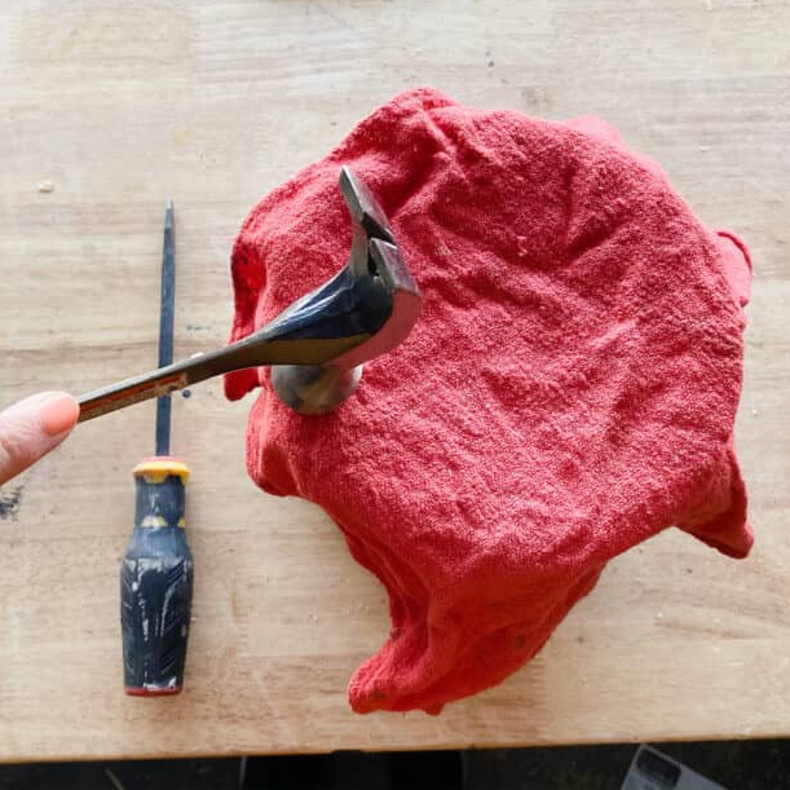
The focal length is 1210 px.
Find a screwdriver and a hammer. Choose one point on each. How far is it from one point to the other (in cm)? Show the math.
Screwdriver: at (160, 538), depth ≈ 75.5 cm
Hammer: at (282, 343), depth ≈ 51.7 cm
Offset across the image ≈ 15.4 cm
Depth offset = 75.5 − 51.7 = 23.8 cm
Total distance = √(offset across the image² + depth offset²) = √(15.4² + 23.8²) = 28.3 cm
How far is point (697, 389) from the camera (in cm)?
56.3
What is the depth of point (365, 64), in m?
0.856
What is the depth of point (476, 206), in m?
0.605
